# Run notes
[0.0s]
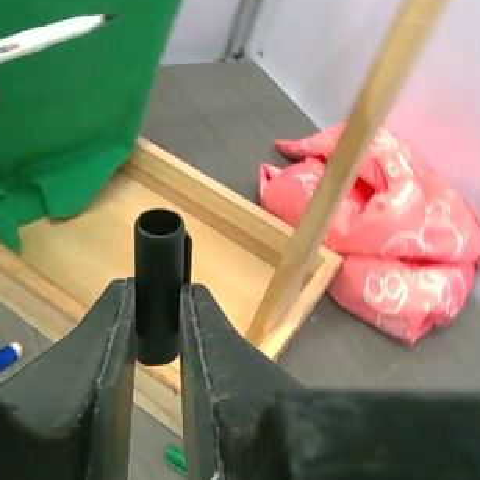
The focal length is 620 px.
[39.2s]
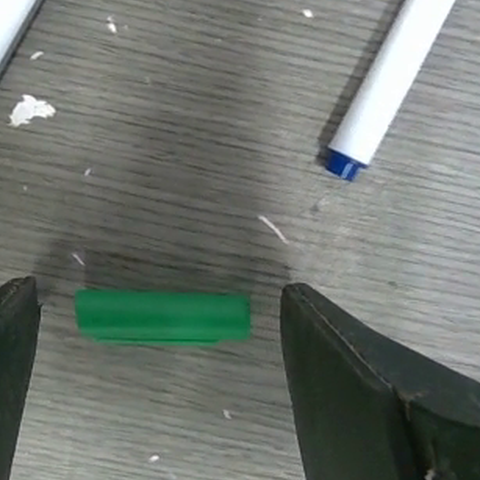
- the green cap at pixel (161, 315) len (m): 0.042
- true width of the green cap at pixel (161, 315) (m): 0.013
